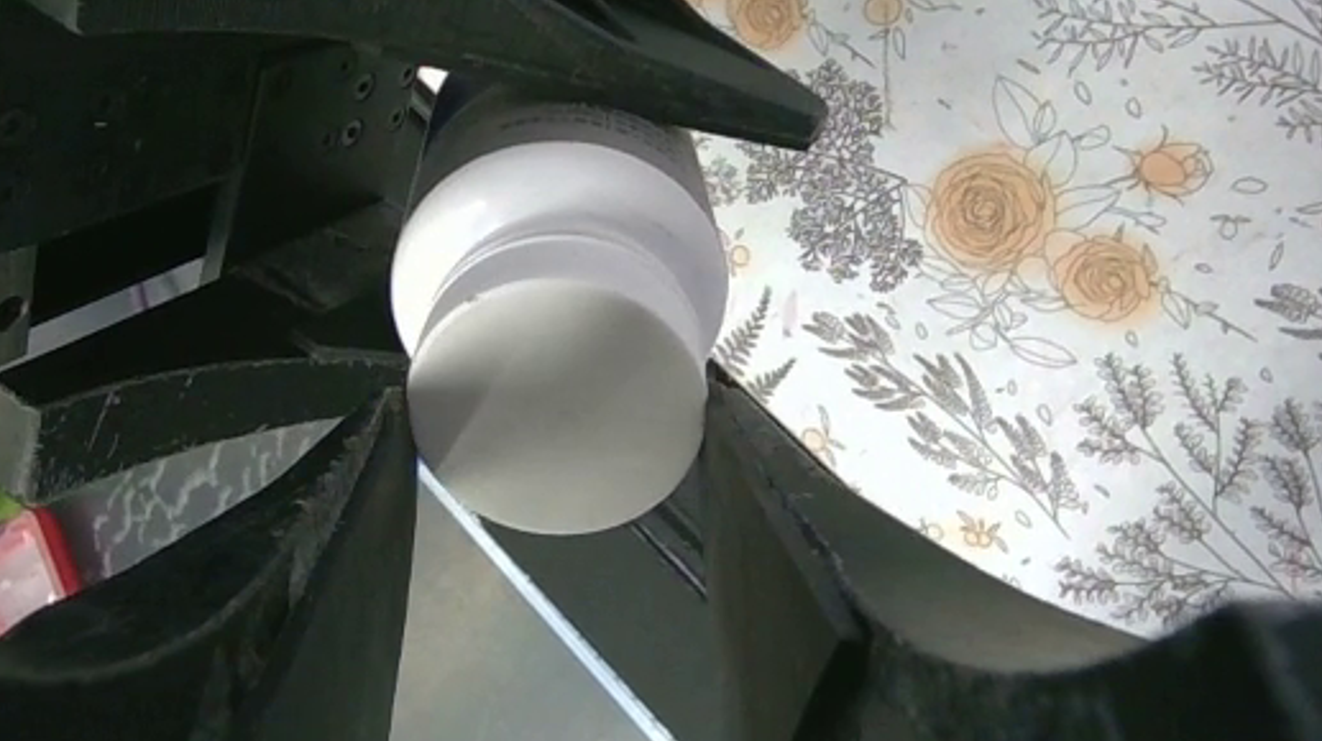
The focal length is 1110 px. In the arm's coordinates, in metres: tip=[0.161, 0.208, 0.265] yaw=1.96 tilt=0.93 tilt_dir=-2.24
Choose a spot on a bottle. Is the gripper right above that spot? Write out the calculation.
Bottle: pixel (556, 290)
Spot straight below the gripper: (557, 401)
Offset right in the image ≈ 0.008 m
Offset up in the image ≈ 0.016 m
Image right, in the arm's axes = (cos(yaw), sin(yaw)) = (cos(1.96), sin(1.96)) = (-0.379, 0.925)
Image up, in the arm's axes = (-sin(yaw), cos(yaw)) = (-0.925, -0.379)
Move = offset right × image right + offset up × image up = 0.008 × (-0.379, 0.925) + 0.016 × (-0.925, -0.379) = (-0.018, 0.001) m
New position = tip + move = (0.161, 0.208) + (-0.018, 0.001) = (0.143, 0.209) m
Length of the move = √((-0.018)² + 0.001²) = 0.018 m
Lined up (within 0.02 m)? 0.018 < 0.02, so yes
